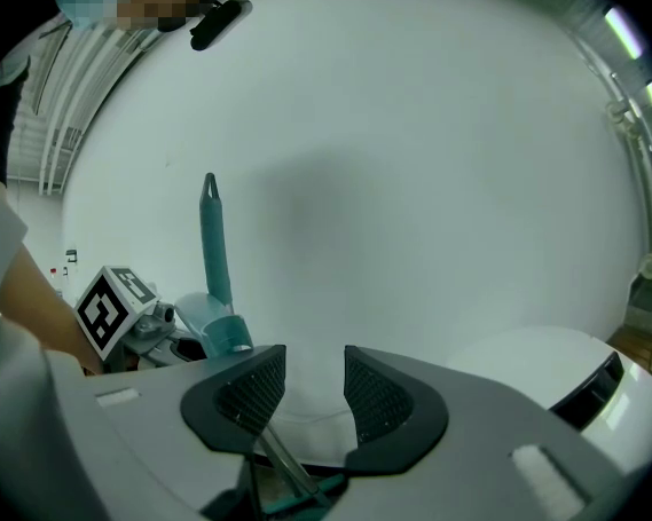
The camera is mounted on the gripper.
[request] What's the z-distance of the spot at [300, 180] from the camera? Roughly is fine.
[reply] Approx. 29 centimeters
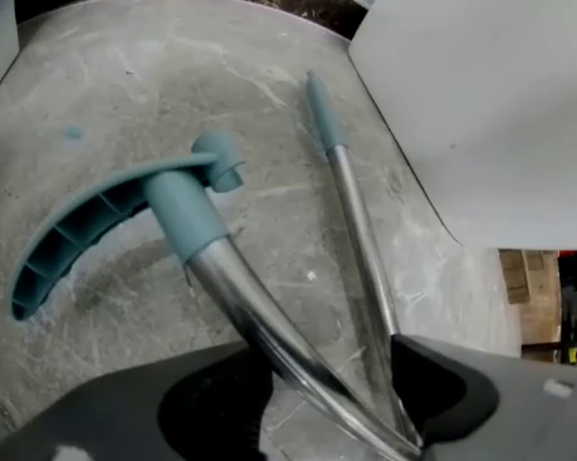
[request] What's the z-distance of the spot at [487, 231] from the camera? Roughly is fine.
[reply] Approx. 19 centimeters
